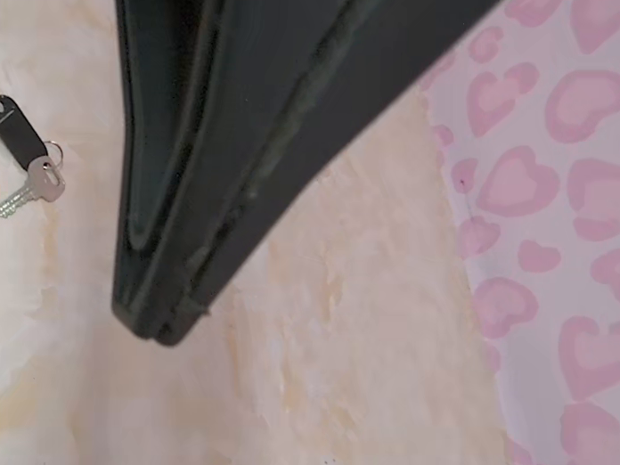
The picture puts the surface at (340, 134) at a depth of 0.091 m.
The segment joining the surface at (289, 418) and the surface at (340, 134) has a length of 0.362 m.
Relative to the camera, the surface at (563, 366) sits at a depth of 0.683 m.
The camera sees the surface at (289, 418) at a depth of 0.428 m.
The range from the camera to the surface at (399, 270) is 0.615 m.
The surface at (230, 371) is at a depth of 0.398 m.
